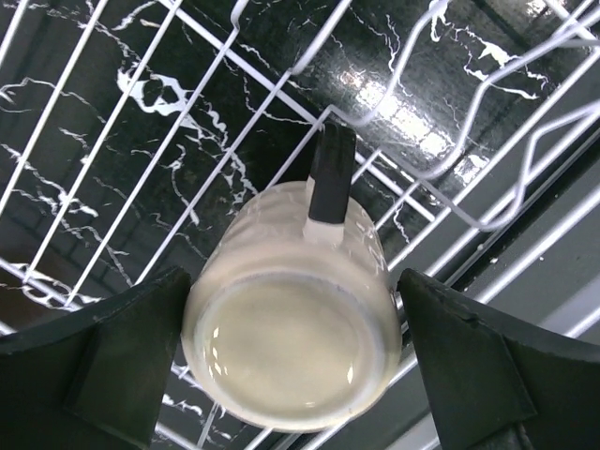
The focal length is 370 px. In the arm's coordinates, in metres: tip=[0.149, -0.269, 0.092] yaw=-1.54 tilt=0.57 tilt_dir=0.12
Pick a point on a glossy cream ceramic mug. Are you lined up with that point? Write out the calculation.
Glossy cream ceramic mug: at (292, 337)
Where the gripper would land: (296, 275)
Error right in the image ≈ 0.001 m
Error up in the image ≈ -0.011 m
Image right, in the arm's axes = (cos(yaw), sin(yaw)) = (cos(-1.54), sin(-1.54)) = (0.031, -1.000)
Image up, in the arm's axes = (-sin(yaw), cos(yaw)) = (1.000, 0.031)
Move = error right × image right + error up × image up = 0.001 × (0.031, -1.000) + (-0.011) × (1.000, 0.031) = (-0.011, -0.001) m
Target = tip + move = (0.149, -0.269) + (-0.011, -0.001) = (0.138, -0.270) m
Length of the move = √((-0.011)² + (-0.001)²) = 0.011 m
Lined up (within 0.02 m)? 0.011 < 0.02, so yes
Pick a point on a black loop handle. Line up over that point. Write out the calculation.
Black loop handle: at (332, 168)
Where the gripper would land: (296, 275)
Error right in the image ≈ 0.013 m
Error up in the image ≈ 0.044 m
Image right, in the arm's axes = (cos(yaw), sin(yaw)) = (cos(-1.54), sin(-1.54)) = (0.031, -1.000)
Image up, in the arm's axes = (-sin(yaw), cos(yaw)) = (1.000, 0.031)
Move = error right × image right + error up × image up = 0.013 × (0.031, -1.000) + 0.044 × (1.000, 0.031) = (0.044, -0.012) m
Target = tip + move = (0.149, -0.269) + (0.044, -0.012) = (0.193, -0.281) m
Length of the move = √(0.044² + (-0.012)²) = 0.046 m
Lined up before the move (within 0.02 m)? 0.046 ≥ 0.02, so no
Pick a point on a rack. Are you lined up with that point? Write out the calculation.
Rack: at (574, 33)
Where the gripper would land: (296, 275)
Error right in the image ≈ 0.136 m
Error up in the image ≈ 0.105 m
Image right, in the arm's axes = (cos(yaw), sin(yaw)) = (cos(-1.54), sin(-1.54)) = (0.031, -1.000)
Image up, in the arm's axes = (-sin(yaw), cos(yaw)) = (1.000, 0.031)
Move = error right × image right + error up × image up = 0.136 × (0.031, -1.000) + 0.105 × (1.000, 0.031) = (0.109, -0.133) m
Target = tip + move = (0.149, -0.269) + (0.109, -0.133) = (0.258, -0.402) m
Length of the move = √(0.109² + (-0.133)²) = 0.172 m
Lined up (within 0.02 m)? 0.172 ≥ 0.02, so no
